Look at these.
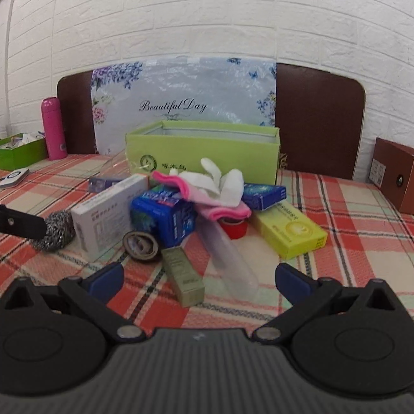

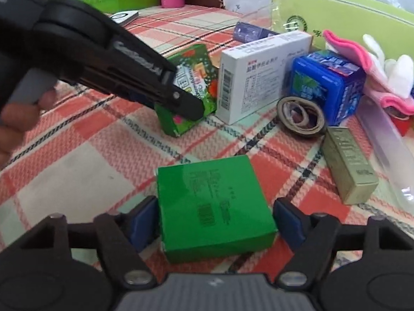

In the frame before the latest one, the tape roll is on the left.
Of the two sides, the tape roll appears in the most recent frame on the right.
